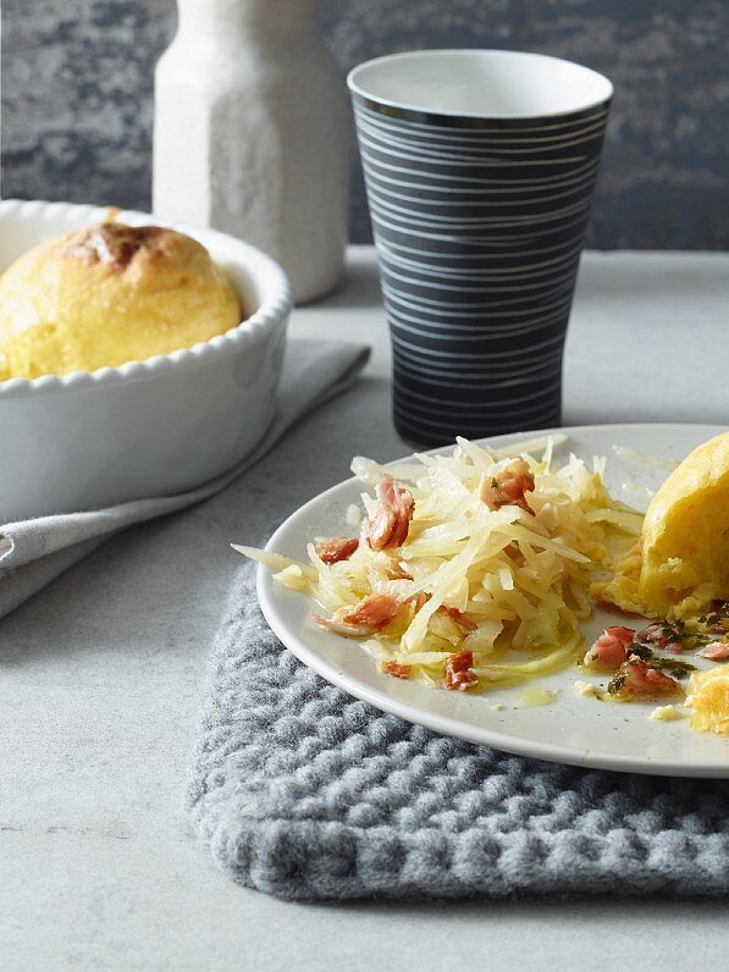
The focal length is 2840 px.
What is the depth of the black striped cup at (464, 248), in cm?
100.1
